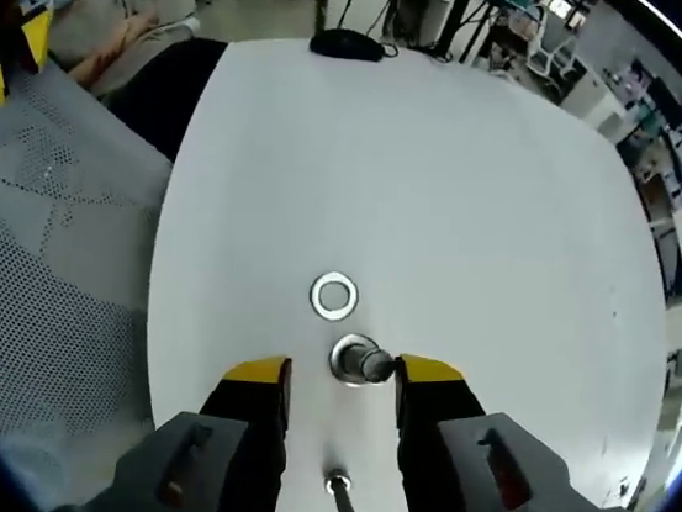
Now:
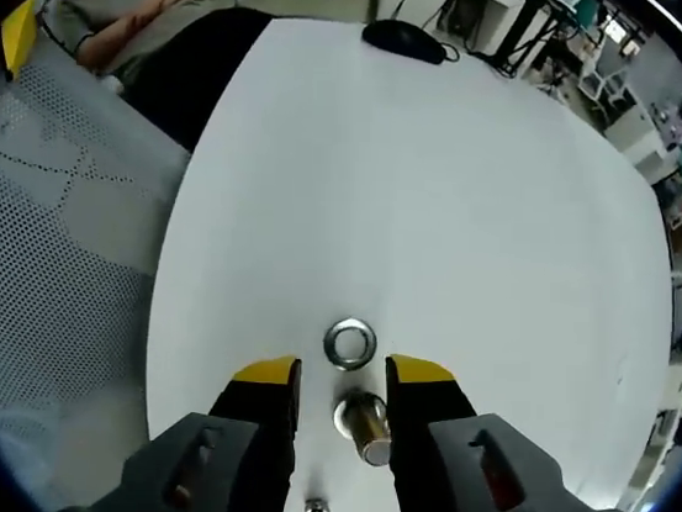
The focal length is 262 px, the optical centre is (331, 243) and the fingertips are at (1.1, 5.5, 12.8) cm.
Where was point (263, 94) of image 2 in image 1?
[229, 110]
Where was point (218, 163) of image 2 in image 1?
[196, 179]
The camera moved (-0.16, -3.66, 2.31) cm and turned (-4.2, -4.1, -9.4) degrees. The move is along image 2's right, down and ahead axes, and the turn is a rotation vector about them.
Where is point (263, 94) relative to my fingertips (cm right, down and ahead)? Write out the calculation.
In image 1: (229, 110)
Lens distortion: too large to triangulate
Depth ~ 22.6 cm
Right of the camera ~ -6.8 cm
Down from the camera ~ -15.0 cm
From the fingertips = (right, down, depth) - fingertips = (-6.8, -15.0, 22.6) - (1.1, 5.5, 12.8) = (-7.9, -20.5, 9.8) cm
Is that point where the fingertips would close? no
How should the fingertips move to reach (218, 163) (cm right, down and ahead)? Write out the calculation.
In image 1: (196, 179)
Lens distortion: too large to triangulate
Depth ~ 20.1 cm
Right of the camera ~ -9.6 cm
Down from the camera ~ -6.9 cm
From the fingertips = (right, down, depth) - fingertips = (-9.6, -6.9, 20.1) - (1.1, 5.5, 12.8) = (-10.7, -12.4, 7.3) cm
Is that point where the fingertips would close? no
